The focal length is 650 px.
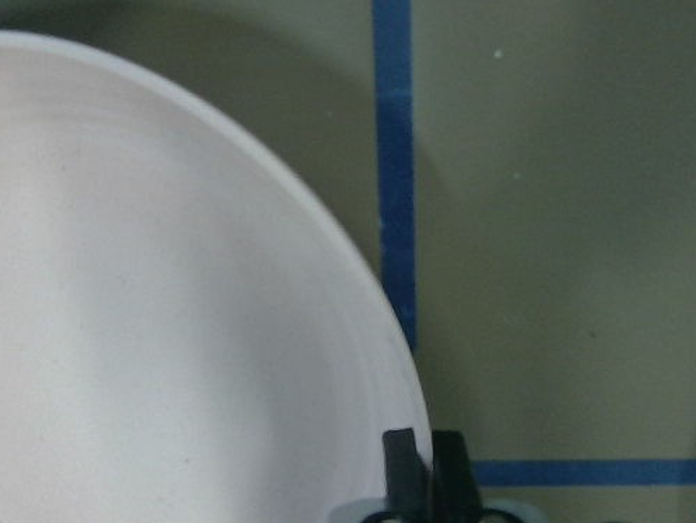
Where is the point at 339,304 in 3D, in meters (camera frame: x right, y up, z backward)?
(-0.002, -0.011, -0.169)

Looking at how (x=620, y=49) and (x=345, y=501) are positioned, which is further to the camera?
(x=345, y=501)

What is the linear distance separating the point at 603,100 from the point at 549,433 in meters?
0.10

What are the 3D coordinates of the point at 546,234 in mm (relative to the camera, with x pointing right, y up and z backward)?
(56, 8, -182)

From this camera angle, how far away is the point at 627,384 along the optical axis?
0.20m

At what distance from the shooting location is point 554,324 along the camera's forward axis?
0.626 ft

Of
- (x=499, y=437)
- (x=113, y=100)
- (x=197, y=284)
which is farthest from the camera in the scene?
(x=499, y=437)

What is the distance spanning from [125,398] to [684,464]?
0.570 ft

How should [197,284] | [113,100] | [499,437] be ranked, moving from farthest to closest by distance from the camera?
[499,437] → [197,284] → [113,100]

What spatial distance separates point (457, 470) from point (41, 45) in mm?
133

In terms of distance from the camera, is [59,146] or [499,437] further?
[499,437]

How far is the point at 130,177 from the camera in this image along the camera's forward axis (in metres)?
0.17

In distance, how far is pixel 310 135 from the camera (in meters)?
0.18

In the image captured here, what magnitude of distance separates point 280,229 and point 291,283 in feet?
0.05

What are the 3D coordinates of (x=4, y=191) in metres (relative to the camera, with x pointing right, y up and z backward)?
(-0.094, 0.019, -0.183)

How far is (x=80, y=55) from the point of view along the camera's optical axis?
15.0cm

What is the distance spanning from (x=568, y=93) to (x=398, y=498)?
11.0 cm

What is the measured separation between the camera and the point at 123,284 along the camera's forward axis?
18.8 cm

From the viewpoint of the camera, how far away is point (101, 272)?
0.19 m

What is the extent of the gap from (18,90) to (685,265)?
7.17 inches

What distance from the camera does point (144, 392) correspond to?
0.20 m

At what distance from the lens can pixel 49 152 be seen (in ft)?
0.57

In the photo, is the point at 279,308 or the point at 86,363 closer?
the point at 279,308
